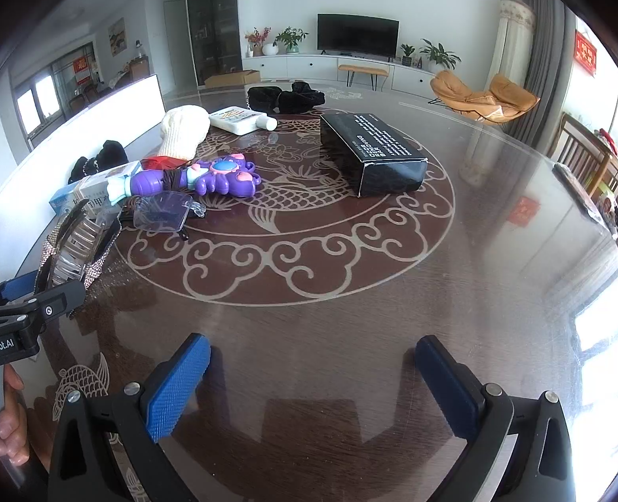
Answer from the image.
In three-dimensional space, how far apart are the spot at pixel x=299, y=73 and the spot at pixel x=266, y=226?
294.0 cm

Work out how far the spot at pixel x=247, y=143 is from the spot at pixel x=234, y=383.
24.4 cm

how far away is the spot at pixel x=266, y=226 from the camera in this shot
16.7 cm

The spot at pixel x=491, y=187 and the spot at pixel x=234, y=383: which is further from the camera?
the spot at pixel x=491, y=187

